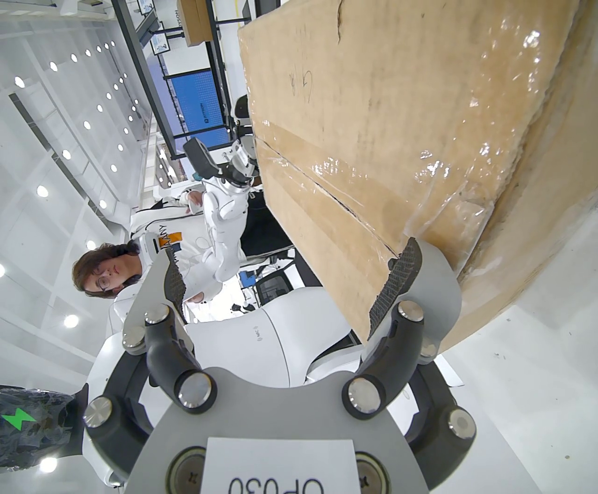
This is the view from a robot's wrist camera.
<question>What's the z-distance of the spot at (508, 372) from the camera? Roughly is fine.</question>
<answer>around 0.23m</answer>
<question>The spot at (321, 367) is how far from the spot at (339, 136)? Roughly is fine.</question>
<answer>around 0.47m</answer>
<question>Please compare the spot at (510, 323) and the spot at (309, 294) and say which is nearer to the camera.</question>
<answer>the spot at (510, 323)</answer>
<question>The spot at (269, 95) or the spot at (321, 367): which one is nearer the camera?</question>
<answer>the spot at (269, 95)</answer>
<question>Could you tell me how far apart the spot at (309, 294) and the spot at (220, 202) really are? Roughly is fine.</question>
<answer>around 0.33m</answer>
